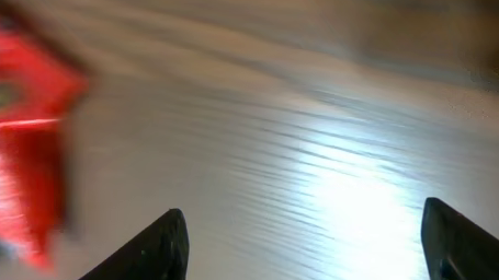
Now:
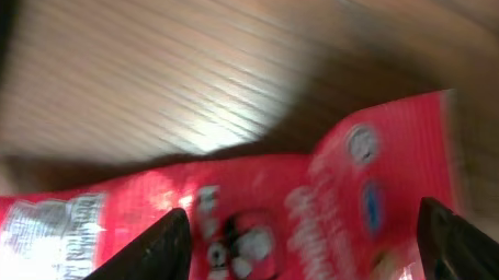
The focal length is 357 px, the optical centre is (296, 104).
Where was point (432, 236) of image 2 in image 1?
on the gripper
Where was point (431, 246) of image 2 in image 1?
on the gripper
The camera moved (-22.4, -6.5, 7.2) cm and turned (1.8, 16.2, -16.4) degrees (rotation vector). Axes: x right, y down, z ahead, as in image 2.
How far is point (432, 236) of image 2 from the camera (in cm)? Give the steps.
Same point in image 1: it moves with the camera, so can't triangulate
Depth ≈ 8.5 cm
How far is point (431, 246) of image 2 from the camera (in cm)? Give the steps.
Same point in image 1: it moves with the camera, so can't triangulate
Depth ≈ 8.7 cm
